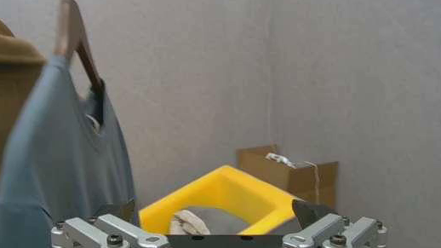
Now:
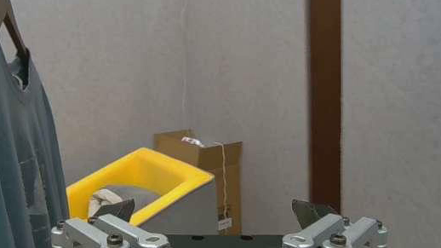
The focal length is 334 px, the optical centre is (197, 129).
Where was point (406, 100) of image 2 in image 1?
out of view
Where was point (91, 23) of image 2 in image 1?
[173, 36]
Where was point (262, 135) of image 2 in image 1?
[365, 155]
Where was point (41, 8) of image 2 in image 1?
[125, 25]
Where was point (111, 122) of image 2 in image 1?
[192, 137]
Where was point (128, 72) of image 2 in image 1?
[210, 86]
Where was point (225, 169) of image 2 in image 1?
[318, 192]
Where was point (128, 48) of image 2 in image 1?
[209, 60]
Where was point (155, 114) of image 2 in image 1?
[238, 129]
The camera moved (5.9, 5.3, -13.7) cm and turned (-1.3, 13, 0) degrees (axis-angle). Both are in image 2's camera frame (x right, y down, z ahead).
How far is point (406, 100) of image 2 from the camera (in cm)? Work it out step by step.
Match in image 1: out of view, so can't triangulate
Depth by eye ≈ 115.5 cm
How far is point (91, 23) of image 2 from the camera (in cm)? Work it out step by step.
Match in image 1: (173, 36)
Lens distortion: small
Without the rotation = (173, 36) rotated by (1.3, -13, 0) degrees = (94, 23)
Shift in x = 94 - 91 = 3 px, too small to triangulate
Depth by eye ≈ 201.9 cm
